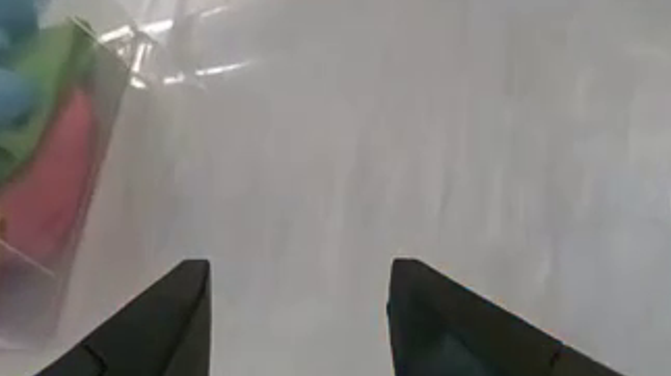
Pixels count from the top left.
Compute the lateral displacement of the pink towel at (40, 200) from the center of the fingertips.
=> 117 mm left
I need to center on the dark green towel at (48, 59). Shift left or right?
=> left
By how much should the gripper move forward to bring its tips level with the pink towel at (40, 200)?
=> about 227 mm
